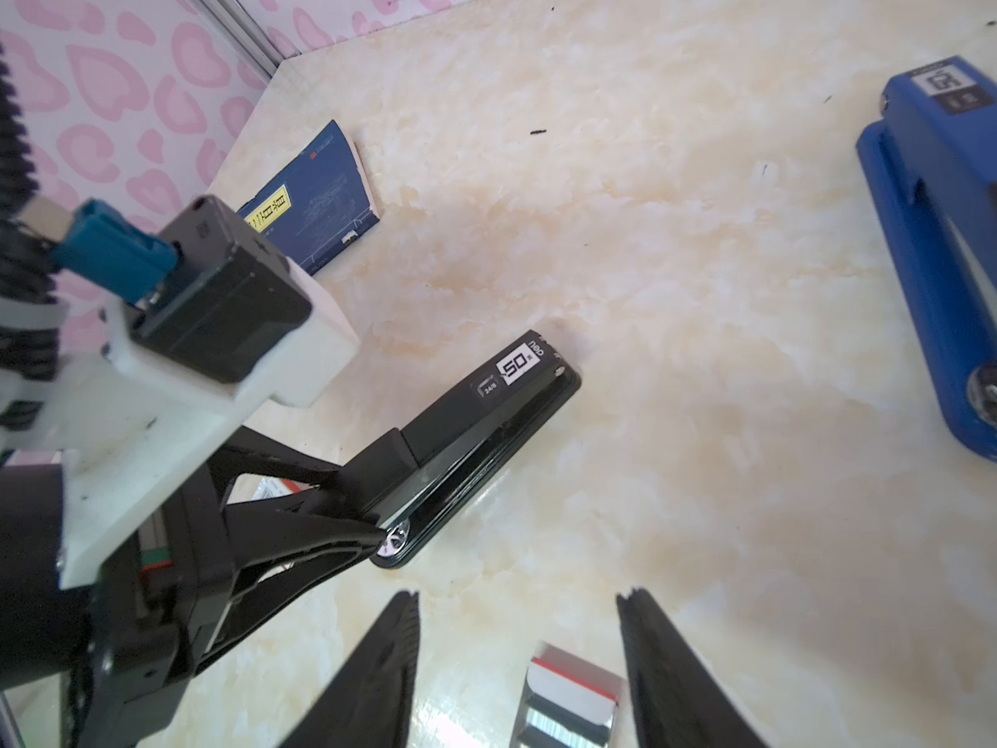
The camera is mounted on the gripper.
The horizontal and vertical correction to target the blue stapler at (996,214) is 15 cm right and 7 cm up.
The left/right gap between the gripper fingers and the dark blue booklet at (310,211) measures 19 cm left.
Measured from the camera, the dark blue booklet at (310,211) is 39 cm away.
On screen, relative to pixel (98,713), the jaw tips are higher.
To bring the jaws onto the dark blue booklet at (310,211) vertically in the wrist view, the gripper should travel 4 cm up.
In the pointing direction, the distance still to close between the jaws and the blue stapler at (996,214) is 8 cm.
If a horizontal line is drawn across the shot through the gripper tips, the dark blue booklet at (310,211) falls above it.
